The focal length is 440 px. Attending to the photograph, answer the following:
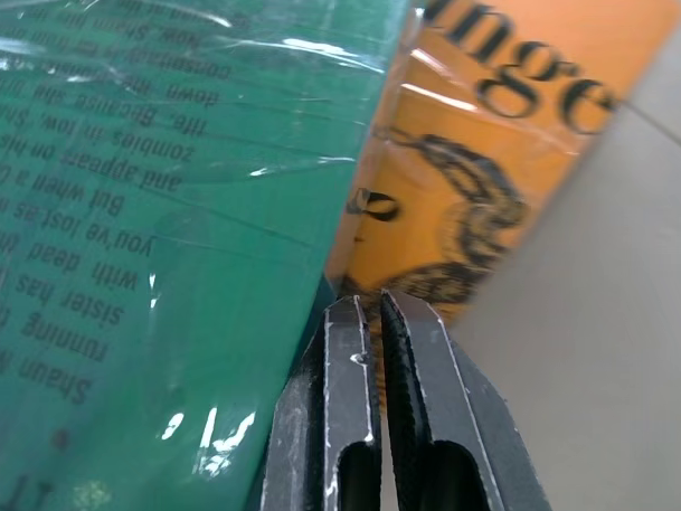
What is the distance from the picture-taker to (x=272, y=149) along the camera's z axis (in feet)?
0.298

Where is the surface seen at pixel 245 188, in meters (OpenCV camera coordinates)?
(-0.019, -0.014, 0.089)

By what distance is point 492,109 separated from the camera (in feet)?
0.408

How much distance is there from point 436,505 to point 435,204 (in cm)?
7.6

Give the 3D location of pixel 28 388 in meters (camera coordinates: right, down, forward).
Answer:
(-0.059, 0.025, 0.081)

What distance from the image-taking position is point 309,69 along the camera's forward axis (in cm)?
9.5

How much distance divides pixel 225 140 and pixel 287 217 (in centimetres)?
2.2

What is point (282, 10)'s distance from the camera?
0.327ft

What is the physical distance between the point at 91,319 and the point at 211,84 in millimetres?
55

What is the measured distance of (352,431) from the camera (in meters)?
0.060

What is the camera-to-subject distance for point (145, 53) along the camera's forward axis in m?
0.098

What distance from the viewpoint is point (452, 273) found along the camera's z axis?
118mm

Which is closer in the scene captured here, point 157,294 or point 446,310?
point 157,294

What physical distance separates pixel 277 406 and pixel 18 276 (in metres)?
0.063

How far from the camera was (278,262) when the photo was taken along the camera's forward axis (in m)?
0.085

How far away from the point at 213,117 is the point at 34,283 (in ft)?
0.162

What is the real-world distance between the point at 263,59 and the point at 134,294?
57mm

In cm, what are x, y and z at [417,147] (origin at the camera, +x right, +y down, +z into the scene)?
(2.1, -3.0, 12.2)

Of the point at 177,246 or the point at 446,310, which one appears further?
the point at 446,310

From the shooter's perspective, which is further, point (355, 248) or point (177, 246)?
point (355, 248)

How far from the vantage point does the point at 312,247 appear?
0.278 feet
